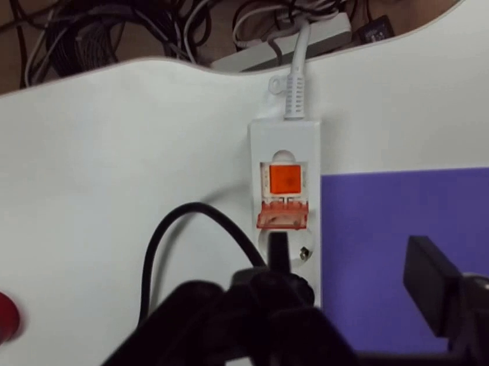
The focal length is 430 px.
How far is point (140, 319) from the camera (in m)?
0.362
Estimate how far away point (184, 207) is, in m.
0.310
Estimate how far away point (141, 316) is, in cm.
36.1
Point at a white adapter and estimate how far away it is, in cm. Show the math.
Position in the image: (284, 140)
Endpoints: (253, 212), (319, 212)
Size in the image = 319 − 253 = 66 px
True size ≈ 4.5 cm
Distance from the camera = focal length × true size / size in the image = 430 × 4.5 / 66 = 29.3 cm
